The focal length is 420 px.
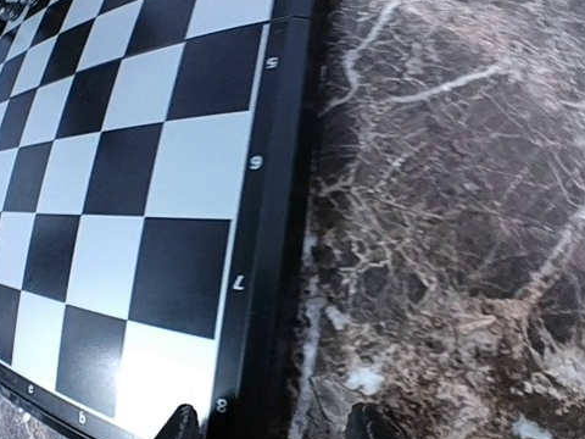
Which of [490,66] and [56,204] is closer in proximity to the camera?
[490,66]

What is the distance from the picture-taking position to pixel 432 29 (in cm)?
11.7

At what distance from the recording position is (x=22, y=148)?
0.164 m

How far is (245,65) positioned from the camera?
12.0 cm

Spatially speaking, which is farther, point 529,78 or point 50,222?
point 50,222

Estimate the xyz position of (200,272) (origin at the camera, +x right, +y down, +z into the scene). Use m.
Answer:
(-0.024, 0.014, 0.109)

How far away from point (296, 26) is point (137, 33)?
7.2 centimetres

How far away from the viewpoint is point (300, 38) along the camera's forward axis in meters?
0.117

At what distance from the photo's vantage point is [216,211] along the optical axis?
0.365ft

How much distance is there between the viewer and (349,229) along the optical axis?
0.368ft

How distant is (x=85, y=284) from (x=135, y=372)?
1.40 inches

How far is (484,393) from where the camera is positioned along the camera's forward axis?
0.088 meters

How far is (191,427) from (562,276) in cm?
9.3

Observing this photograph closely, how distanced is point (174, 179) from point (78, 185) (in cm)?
4.6

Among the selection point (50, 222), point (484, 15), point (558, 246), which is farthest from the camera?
point (50, 222)

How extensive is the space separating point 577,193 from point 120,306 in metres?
0.131

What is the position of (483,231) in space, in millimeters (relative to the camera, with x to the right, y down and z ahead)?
(48, 3, 98)

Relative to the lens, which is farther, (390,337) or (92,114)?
(92,114)

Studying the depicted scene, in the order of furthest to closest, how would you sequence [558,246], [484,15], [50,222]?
[50,222]
[484,15]
[558,246]

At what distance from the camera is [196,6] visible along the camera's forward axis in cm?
13.7

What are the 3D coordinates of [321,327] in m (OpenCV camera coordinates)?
(0.008, 0.029, 0.109)

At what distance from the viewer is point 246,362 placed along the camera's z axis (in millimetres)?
97

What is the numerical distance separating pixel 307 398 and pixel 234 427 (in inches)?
0.85
